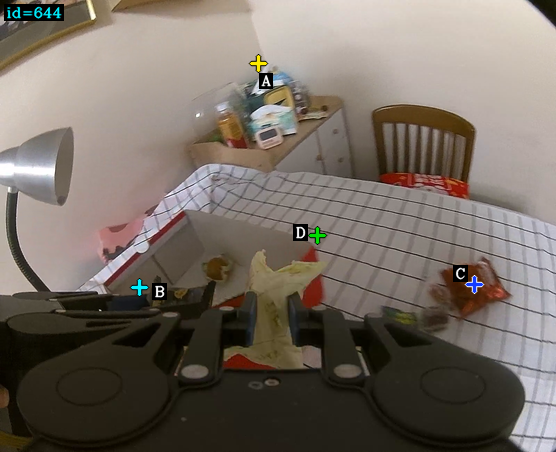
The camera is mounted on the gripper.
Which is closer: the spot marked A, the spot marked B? the spot marked B
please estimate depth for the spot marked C 10.3 inches
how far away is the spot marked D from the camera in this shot 18.8 inches
